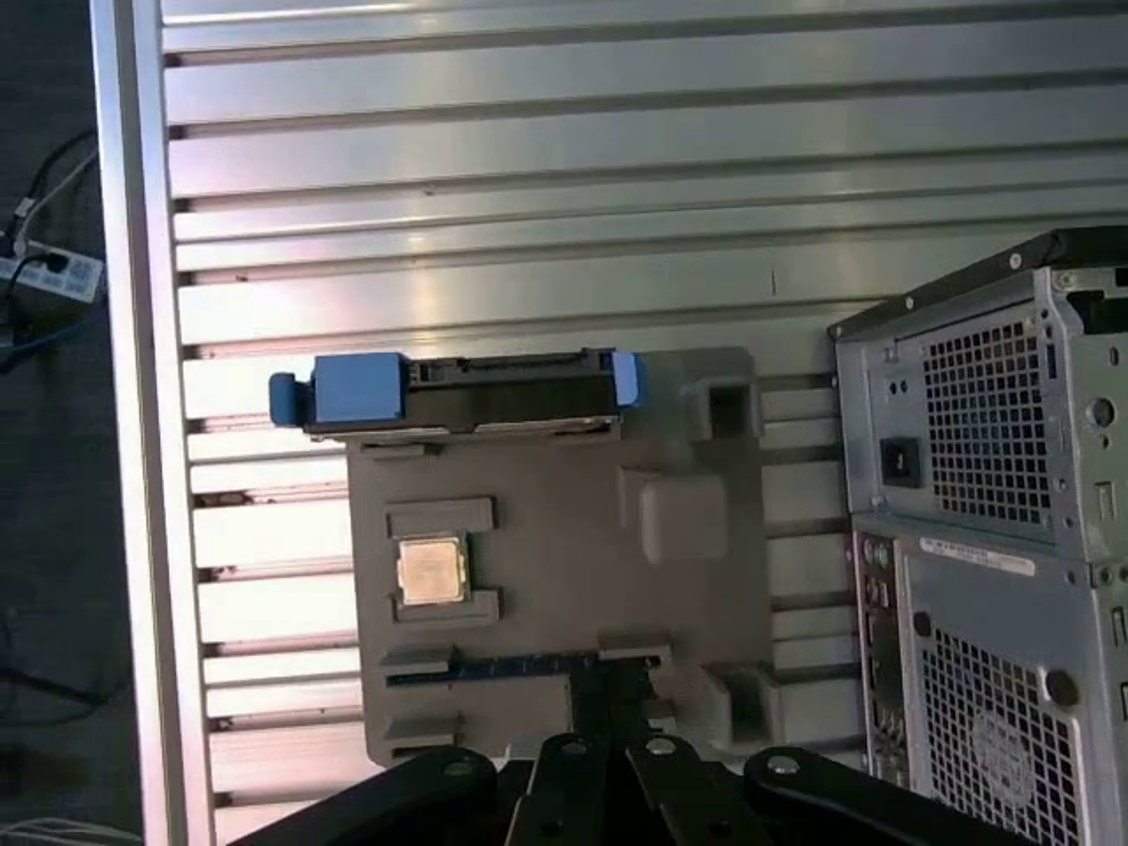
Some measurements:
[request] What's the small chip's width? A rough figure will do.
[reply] approx. 3 cm
